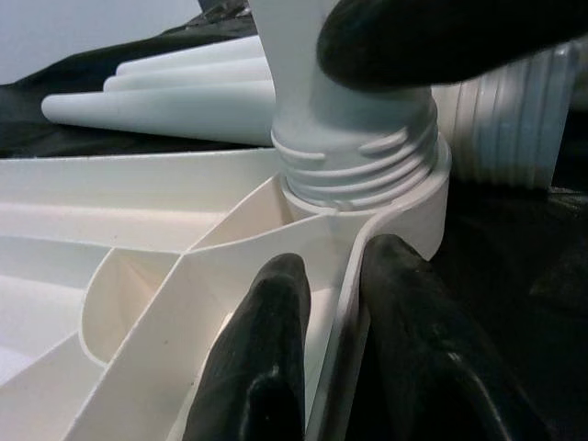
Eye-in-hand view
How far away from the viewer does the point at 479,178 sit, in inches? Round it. 6 in
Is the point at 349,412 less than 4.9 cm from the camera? nope
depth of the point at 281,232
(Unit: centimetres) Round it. 12 cm
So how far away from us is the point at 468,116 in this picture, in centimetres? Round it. 13 cm
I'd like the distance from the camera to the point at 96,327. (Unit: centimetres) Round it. 12 cm
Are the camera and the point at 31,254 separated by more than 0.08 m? yep
